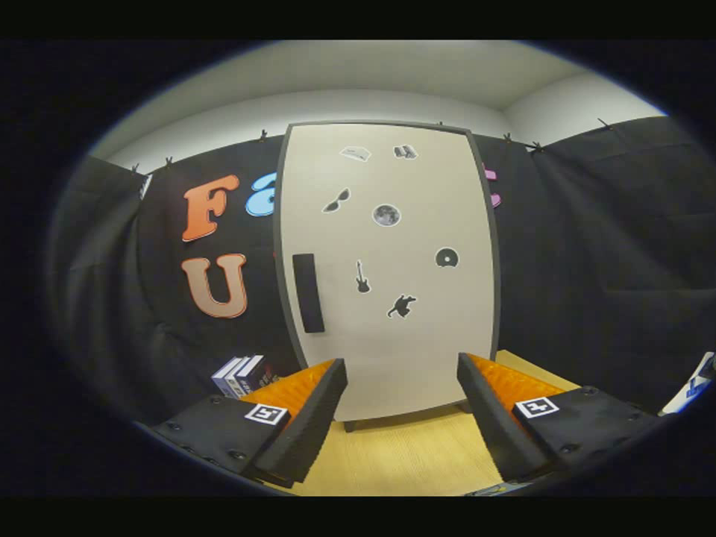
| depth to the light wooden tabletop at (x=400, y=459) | 357mm |
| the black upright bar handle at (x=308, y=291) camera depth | 351mm |
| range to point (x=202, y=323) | 835mm |
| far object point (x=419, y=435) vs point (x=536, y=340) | Point (x=536, y=340) |
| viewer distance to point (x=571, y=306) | 816mm |
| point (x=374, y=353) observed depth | 399mm |
